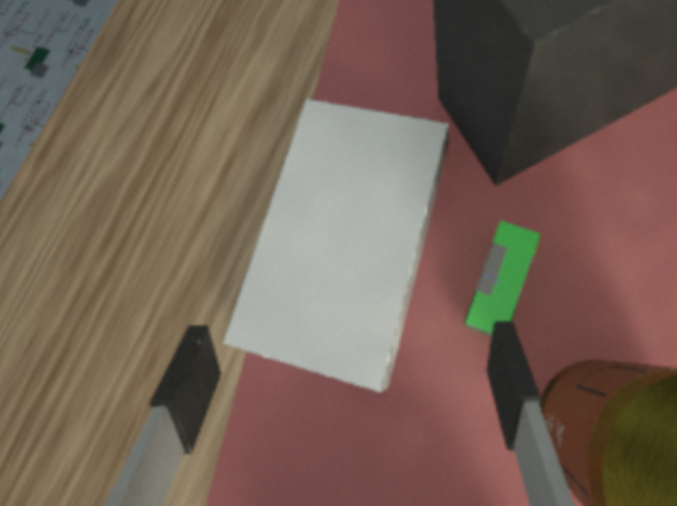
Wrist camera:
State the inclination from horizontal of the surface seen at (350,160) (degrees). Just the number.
0

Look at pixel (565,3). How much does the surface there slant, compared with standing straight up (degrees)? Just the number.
90

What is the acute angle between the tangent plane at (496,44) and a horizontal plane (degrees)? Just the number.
90

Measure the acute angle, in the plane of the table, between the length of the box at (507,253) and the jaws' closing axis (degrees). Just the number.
67

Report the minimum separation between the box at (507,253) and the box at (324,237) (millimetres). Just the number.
31

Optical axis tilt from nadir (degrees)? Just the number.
18

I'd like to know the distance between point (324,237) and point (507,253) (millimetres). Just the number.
95

